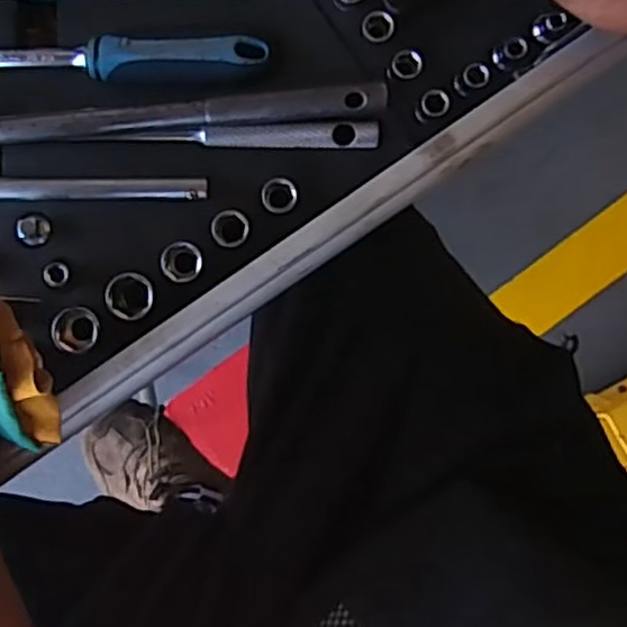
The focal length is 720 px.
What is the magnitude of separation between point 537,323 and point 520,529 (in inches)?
37.69

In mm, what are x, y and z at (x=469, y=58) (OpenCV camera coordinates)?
(86, -143, 407)

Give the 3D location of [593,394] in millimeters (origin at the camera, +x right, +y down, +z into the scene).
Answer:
(440, 124, 1240)

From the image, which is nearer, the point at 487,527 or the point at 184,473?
the point at 487,527

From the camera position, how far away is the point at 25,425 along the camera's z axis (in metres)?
0.313

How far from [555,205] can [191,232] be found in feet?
3.218

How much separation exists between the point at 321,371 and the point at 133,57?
0.760 feet

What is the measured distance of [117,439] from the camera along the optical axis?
792mm

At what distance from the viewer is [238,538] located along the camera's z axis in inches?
17.68

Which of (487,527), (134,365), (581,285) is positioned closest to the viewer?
(134,365)

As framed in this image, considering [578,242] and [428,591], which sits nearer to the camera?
[428,591]

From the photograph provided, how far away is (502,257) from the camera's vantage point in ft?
4.216

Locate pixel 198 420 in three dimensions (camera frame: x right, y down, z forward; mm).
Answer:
(-167, 152, 1042)

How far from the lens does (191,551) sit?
454 mm

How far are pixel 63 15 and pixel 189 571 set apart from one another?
0.337 m

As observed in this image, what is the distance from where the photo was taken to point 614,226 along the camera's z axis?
1229 millimetres

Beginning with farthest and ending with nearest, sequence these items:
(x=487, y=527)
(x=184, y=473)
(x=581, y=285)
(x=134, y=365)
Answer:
(x=581, y=285)
(x=184, y=473)
(x=487, y=527)
(x=134, y=365)

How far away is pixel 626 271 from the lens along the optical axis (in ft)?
4.091

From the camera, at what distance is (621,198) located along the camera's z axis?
120.9 centimetres

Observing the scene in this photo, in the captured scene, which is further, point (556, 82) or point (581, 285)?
point (581, 285)

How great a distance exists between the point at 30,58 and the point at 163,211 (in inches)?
4.64

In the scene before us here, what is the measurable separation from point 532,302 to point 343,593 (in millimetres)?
982

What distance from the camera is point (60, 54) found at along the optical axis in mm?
386
